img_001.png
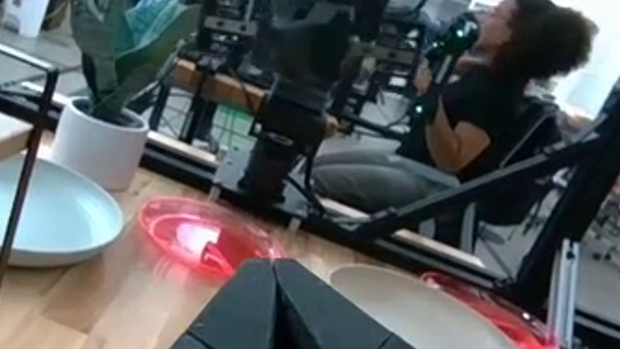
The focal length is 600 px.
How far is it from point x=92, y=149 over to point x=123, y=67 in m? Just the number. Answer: 0.091
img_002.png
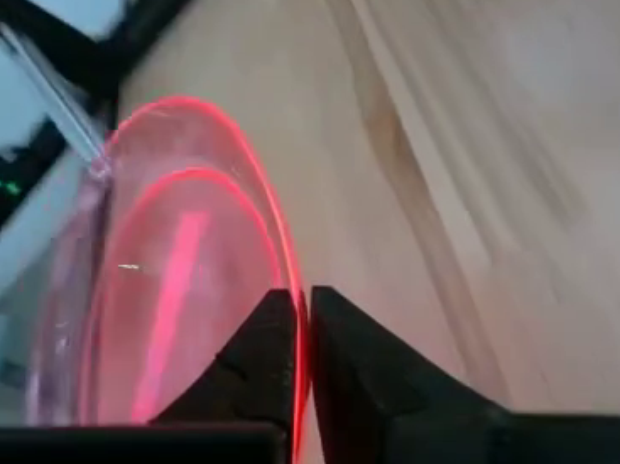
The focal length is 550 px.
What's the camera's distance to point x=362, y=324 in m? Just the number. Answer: 0.088
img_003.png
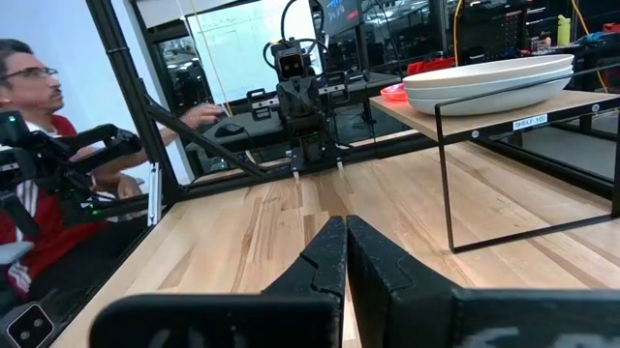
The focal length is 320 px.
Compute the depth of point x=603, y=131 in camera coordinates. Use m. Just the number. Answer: 2.587
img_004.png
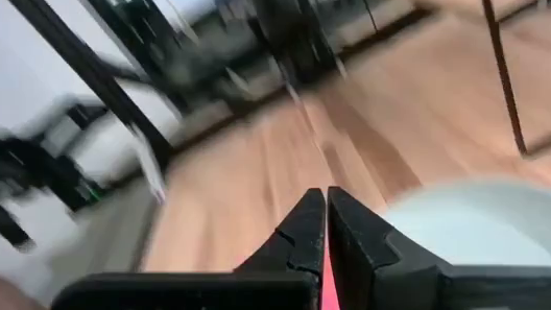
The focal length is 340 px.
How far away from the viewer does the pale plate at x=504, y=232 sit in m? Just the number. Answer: 0.278
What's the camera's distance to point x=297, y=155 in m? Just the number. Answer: 0.519
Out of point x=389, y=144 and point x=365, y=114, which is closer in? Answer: point x=389, y=144
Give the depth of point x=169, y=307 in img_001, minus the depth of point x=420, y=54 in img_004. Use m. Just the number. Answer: -0.096
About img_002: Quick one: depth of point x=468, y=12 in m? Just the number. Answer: 0.215
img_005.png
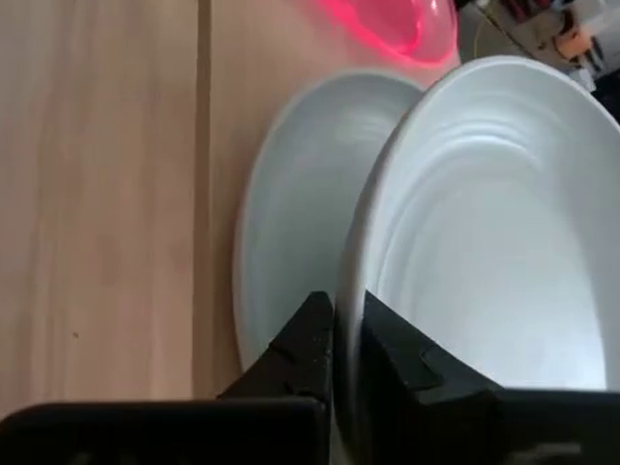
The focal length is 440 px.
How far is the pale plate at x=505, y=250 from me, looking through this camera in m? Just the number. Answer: 0.162
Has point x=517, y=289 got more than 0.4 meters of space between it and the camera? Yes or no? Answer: no
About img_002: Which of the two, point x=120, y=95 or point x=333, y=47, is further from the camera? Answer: point x=120, y=95
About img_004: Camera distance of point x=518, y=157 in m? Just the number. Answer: 0.320
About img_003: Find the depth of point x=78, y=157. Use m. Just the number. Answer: 0.781
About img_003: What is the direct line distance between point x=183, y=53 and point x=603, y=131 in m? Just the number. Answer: 3.802
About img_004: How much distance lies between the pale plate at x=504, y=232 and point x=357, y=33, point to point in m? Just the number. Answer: 0.509
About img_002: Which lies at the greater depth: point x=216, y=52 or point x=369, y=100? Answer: point x=216, y=52
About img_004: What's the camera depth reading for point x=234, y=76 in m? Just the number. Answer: 0.951
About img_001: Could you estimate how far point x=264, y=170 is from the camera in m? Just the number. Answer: 0.730
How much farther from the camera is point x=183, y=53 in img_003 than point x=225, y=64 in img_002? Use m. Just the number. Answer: 2.719
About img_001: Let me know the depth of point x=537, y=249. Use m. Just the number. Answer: 0.766
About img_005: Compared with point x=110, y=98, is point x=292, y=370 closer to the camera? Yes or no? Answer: yes
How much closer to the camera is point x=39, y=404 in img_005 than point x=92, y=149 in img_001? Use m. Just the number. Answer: 0.393
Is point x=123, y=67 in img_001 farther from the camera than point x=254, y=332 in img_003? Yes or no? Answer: yes
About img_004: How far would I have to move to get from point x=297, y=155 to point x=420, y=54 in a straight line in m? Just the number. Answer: 0.269
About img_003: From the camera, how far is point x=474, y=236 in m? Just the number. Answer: 0.405
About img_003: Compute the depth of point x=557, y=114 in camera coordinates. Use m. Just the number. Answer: 0.334
